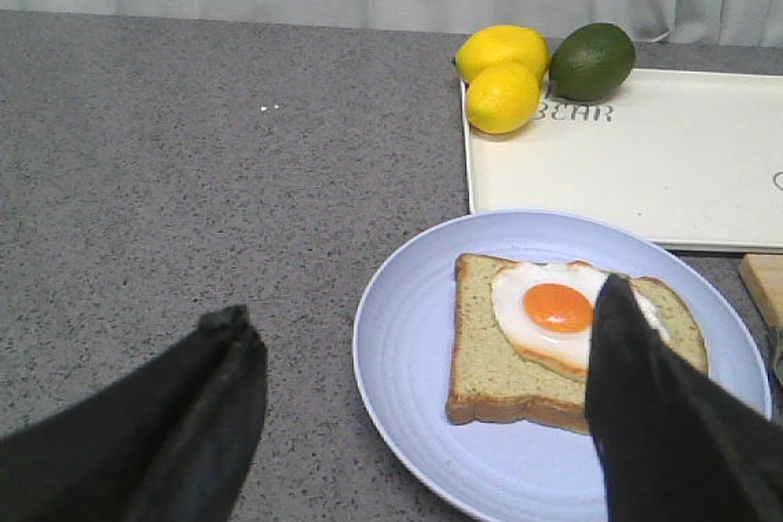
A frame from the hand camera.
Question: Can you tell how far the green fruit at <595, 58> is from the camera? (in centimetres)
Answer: From the viewpoint of this photo, the green fruit at <595, 58> is 60.7 cm away.

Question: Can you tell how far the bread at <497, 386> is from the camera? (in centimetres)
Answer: From the viewpoint of this photo, the bread at <497, 386> is 35.5 cm away.

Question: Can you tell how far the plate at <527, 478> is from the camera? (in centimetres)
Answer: From the viewpoint of this photo, the plate at <527, 478> is 34.2 cm away.

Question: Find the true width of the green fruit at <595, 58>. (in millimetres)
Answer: In reality, the green fruit at <595, 58> is 80 mm wide.

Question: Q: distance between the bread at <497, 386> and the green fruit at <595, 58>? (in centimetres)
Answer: A straight line from the bread at <497, 386> to the green fruit at <595, 58> would be 35.7 cm long.

